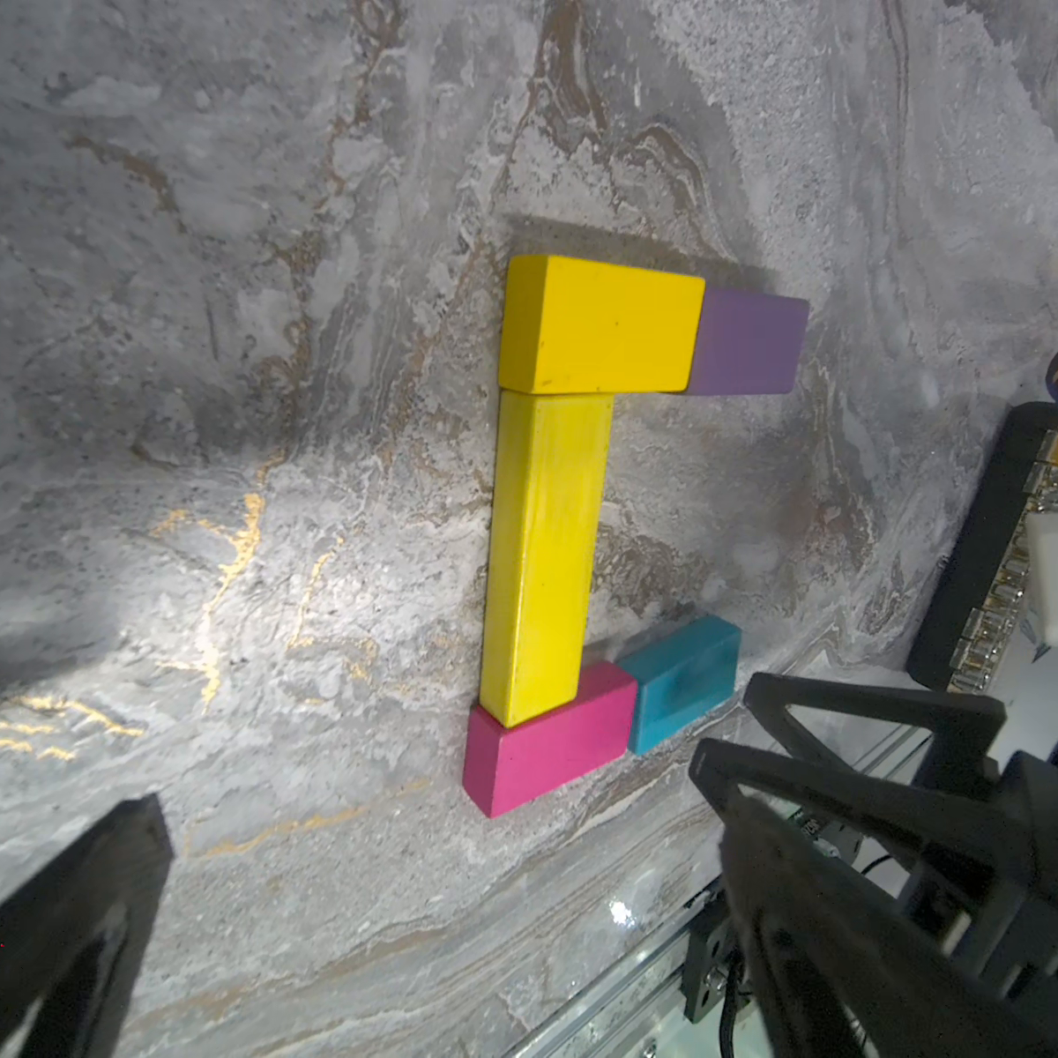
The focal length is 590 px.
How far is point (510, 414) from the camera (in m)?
0.151
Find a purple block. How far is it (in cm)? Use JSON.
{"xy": [752, 328], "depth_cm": 18.3}
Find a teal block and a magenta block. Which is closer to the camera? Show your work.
Teal block: at (681, 670), depth ≈ 21.5 cm
Magenta block: at (529, 758), depth ≈ 17.8 cm
Depths: 17.8 < 21.5
Closer: magenta block
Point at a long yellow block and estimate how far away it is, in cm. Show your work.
Pixel: (553, 431)
Endpoints: (533, 716), (557, 396)
Size in pixels = √((557 - 533)² + (716 - 396)²) = 321 px
True size ≈ 8.7 cm
Depth = focal length · true size / size in pixels = 590 · 8.7 / 321 = 16.0 cm
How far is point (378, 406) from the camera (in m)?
0.136
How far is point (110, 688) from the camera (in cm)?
12.0
